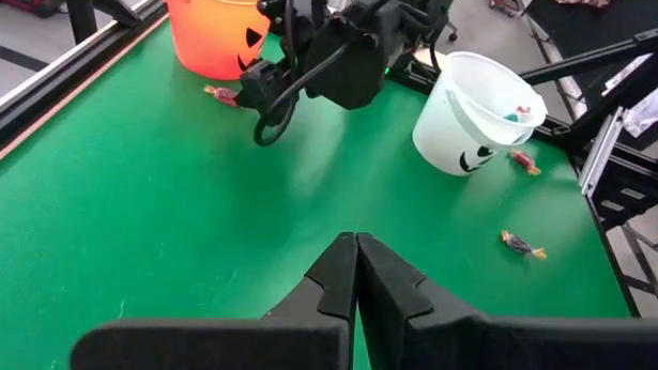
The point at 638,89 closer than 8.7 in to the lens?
No.
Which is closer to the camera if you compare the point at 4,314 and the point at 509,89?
It looks like the point at 4,314 is nearer.
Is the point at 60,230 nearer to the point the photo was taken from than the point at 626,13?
Yes.
